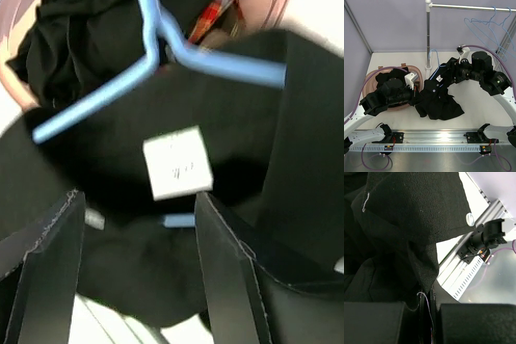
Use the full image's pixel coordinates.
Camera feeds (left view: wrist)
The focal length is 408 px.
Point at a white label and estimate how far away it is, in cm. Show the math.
Location: (177, 163)
Opposite edges: (169, 133), (184, 194)
Apparent size = √((184 - 169)² + (194 - 133)²) = 63 px
Real size ≈ 3.1 cm
Depth = focal length × real size / apparent size = 408 × 3.1 / 63 = 20.1 cm
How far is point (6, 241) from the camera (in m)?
0.10
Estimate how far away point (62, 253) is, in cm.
10.9
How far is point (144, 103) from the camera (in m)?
0.19
